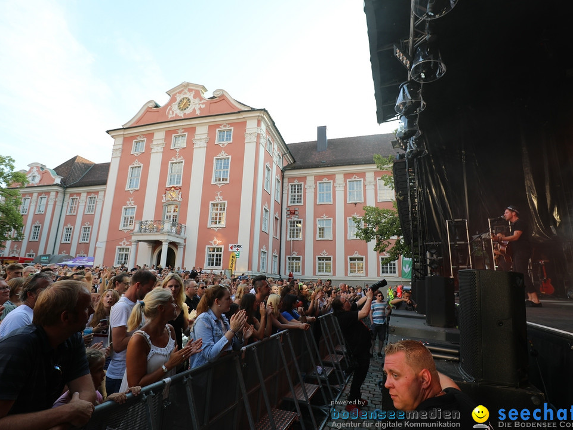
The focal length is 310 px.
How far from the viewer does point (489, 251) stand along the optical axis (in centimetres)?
761

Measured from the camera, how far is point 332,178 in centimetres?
3210

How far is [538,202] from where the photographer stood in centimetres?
760

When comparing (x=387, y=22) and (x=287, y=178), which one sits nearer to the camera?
(x=387, y=22)

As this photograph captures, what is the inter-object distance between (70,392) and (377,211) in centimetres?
1911

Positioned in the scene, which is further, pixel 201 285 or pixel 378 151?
pixel 378 151

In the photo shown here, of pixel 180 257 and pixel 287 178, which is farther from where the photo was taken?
pixel 287 178

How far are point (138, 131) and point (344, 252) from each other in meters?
22.8

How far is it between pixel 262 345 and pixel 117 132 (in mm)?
32454

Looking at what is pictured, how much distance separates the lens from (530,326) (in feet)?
12.9

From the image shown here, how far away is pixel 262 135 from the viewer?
27.1 m

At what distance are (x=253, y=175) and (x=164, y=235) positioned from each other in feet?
27.8

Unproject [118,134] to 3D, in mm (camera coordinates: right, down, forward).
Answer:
(-16372, -7818, 30683)

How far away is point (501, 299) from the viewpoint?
3.03m

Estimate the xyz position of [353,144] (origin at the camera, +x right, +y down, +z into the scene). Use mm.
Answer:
(7723, -8218, 36459)

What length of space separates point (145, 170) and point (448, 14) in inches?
1136

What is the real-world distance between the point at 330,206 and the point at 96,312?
27.9 metres

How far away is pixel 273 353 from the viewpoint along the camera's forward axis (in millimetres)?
4614

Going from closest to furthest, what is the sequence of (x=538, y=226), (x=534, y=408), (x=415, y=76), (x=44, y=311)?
1. (x=44, y=311)
2. (x=534, y=408)
3. (x=415, y=76)
4. (x=538, y=226)

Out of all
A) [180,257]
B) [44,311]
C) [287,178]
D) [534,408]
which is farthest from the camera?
[287,178]

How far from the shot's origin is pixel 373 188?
100 feet

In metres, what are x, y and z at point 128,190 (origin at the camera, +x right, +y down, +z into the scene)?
(-14.67, -2.24, 29.25)

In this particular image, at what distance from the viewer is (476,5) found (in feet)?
16.2
